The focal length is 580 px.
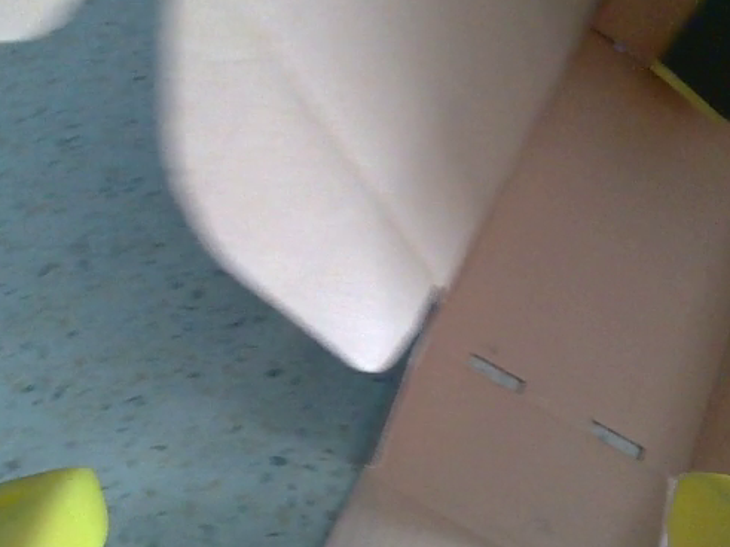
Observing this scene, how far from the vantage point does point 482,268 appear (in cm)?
20.2

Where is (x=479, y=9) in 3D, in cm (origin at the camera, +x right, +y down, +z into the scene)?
(3.0, -6.9, 15.1)

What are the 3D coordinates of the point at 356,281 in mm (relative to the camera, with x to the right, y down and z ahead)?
(-2, 2, 119)

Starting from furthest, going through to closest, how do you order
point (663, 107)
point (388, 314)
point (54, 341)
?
1. point (663, 107)
2. point (54, 341)
3. point (388, 314)

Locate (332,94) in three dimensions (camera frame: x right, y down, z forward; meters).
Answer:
(-0.006, -0.035, 0.113)

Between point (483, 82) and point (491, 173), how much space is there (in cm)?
2.6

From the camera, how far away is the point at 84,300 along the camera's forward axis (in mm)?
179

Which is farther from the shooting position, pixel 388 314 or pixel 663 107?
pixel 663 107

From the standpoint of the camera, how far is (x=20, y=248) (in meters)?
0.18

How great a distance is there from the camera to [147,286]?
183mm

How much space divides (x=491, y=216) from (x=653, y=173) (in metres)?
0.07

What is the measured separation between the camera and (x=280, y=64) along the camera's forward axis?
10.2cm

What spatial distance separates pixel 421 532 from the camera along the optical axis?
0.551ft

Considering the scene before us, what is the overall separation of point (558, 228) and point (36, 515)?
18.4cm

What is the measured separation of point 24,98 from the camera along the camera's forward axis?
0.659 feet

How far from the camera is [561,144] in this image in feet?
0.73

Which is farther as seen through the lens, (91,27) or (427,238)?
(91,27)

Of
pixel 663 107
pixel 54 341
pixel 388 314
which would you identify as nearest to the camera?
pixel 388 314

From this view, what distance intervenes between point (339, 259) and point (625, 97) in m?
0.17

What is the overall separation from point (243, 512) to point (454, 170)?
0.11 metres

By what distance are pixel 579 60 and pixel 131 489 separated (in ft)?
0.73

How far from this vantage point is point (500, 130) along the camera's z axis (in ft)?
0.56
